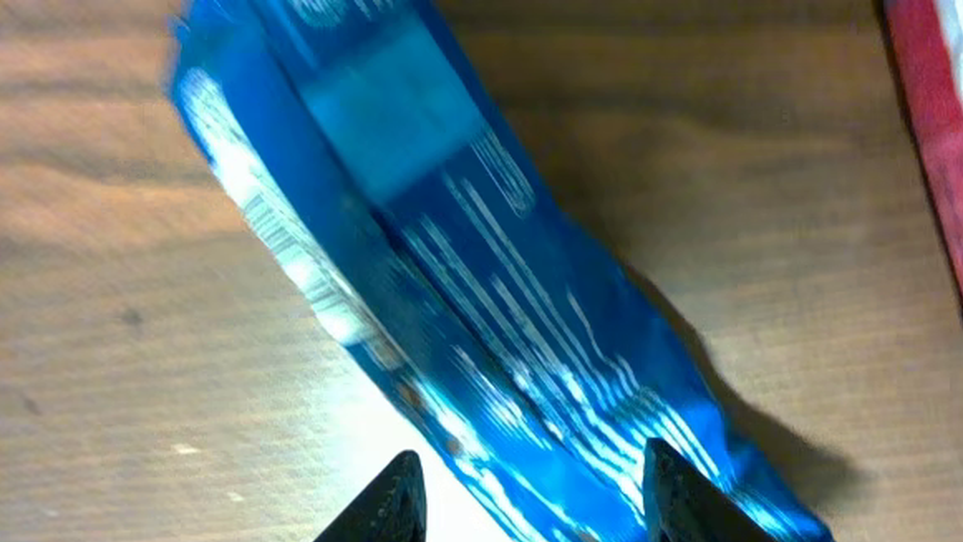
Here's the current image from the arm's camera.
Prompt: What's the remaining forward stroke to the blue packet?
Response: 1.9 centimetres

Prompt: What planar nudge makes the fingers point straight at the blue packet?
Response: left: 0.7 centimetres, up: 2.7 centimetres

